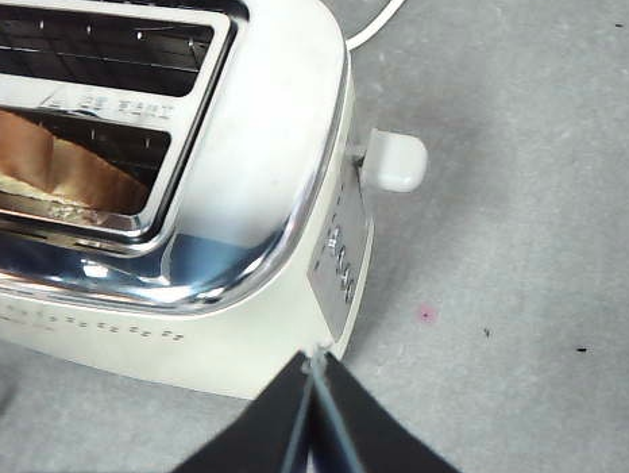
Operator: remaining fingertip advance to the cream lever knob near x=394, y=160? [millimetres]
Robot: approx. 152 millimetres
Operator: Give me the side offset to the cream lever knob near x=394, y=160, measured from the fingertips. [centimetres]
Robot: 3.2 centimetres to the right
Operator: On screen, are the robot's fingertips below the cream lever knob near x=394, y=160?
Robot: yes
